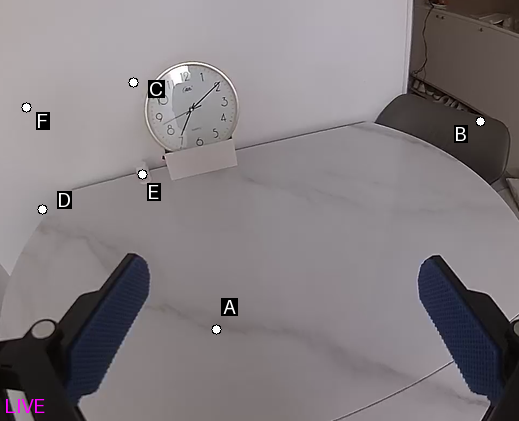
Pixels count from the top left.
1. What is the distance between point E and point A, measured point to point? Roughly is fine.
523 millimetres
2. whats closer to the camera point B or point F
point F
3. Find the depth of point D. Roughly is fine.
951 millimetres
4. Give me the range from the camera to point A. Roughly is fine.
566 millimetres
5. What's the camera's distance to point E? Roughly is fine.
904 millimetres
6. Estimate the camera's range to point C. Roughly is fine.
807 millimetres
